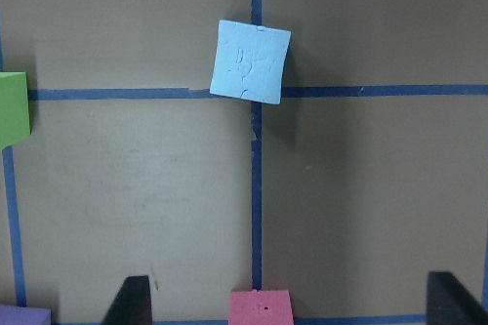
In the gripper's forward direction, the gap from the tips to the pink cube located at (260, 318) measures 24 cm.
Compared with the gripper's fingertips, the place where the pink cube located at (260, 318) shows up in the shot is lower.
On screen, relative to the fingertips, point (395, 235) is higher.
